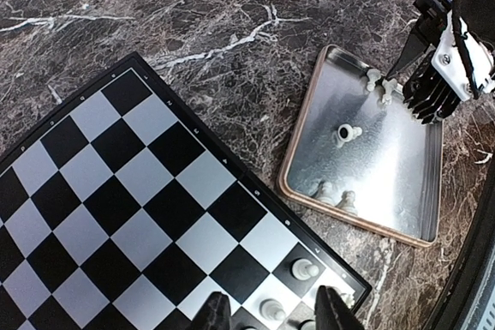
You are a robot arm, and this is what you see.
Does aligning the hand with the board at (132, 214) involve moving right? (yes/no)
no
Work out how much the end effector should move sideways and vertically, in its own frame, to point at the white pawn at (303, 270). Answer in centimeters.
2.3 cm to the right, then 7.0 cm down
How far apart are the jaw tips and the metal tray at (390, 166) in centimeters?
approx. 22.2 cm
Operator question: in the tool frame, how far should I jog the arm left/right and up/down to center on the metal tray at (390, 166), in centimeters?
12.0 cm to the right, then 4.3 cm down
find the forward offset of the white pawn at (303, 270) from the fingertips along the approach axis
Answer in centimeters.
approx. 7.8 cm
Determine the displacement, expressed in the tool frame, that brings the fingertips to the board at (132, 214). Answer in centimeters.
9.5 cm to the left, then 3.0 cm down, then 8.6 cm forward
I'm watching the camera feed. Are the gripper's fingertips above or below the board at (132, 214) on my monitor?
below
